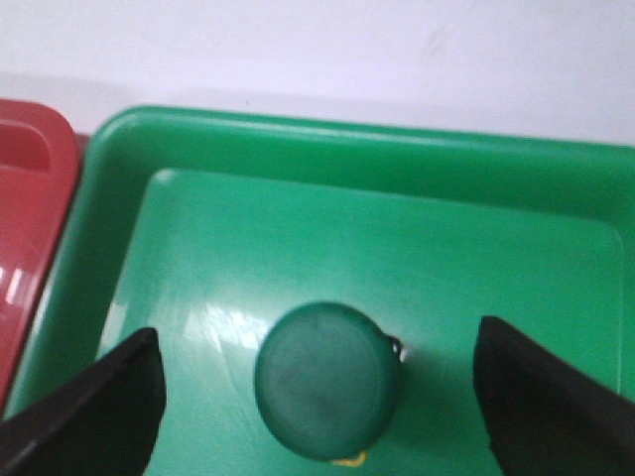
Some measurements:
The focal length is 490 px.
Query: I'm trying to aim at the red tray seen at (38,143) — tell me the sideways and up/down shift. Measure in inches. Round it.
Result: left 5 / up 1
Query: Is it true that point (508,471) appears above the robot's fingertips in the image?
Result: no
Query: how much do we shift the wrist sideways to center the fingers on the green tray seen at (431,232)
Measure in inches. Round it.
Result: right 2
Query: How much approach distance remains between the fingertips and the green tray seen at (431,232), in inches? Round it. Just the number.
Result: 4
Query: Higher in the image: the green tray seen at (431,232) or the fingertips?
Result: the green tray seen at (431,232)
